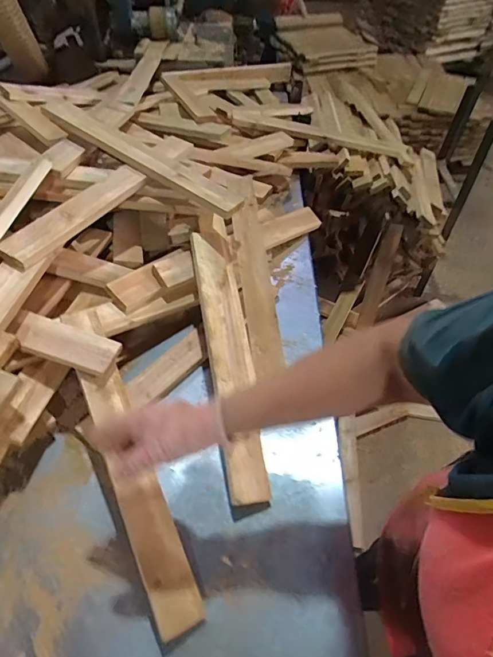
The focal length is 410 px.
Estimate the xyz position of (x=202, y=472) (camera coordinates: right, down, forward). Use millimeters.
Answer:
(-72, 234, 673)

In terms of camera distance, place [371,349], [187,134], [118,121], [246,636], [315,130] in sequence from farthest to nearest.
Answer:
[315,130] → [187,134] → [118,121] → [246,636] → [371,349]

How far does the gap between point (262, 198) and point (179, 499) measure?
2.248 feet

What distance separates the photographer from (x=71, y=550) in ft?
1.949

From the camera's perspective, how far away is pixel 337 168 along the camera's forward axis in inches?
54.14

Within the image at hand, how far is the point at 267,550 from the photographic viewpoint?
0.604 m

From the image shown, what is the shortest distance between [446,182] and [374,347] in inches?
69.38

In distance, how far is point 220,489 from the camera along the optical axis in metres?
0.663

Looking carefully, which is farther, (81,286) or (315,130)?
(315,130)

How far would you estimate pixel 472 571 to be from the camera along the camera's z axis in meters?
0.252

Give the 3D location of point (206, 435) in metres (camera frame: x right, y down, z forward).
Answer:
(-0.044, 0.118, 0.452)

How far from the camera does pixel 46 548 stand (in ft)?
1.945

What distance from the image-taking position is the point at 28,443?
0.697m

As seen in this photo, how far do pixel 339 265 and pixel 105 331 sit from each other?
1.248 m

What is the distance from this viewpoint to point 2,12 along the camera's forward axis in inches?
61.80

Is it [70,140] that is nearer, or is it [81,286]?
[81,286]

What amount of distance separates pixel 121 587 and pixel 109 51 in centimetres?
222.4

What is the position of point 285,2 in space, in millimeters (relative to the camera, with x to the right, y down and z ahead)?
(208, -1754, 2227)

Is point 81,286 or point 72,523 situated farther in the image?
point 81,286

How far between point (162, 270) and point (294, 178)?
0.669 metres

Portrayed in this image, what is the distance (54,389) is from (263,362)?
14.33 inches

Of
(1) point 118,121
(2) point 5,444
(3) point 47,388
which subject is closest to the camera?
(2) point 5,444

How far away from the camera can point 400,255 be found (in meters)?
1.776
